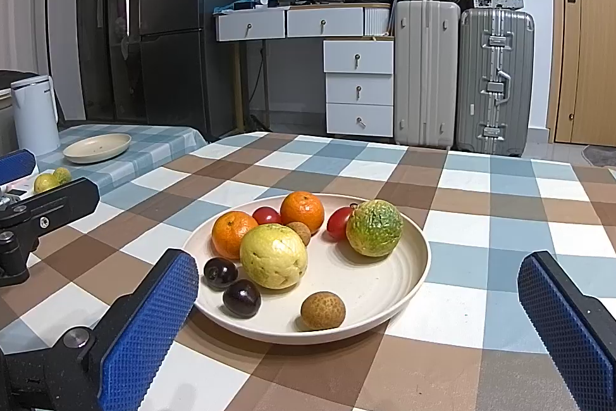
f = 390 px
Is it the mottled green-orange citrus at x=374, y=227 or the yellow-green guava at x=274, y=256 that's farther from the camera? mottled green-orange citrus
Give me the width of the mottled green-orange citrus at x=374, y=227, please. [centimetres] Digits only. 4.7
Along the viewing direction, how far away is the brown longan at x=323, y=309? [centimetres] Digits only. 23.3
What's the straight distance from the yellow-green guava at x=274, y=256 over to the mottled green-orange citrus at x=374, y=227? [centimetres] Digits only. 8.5
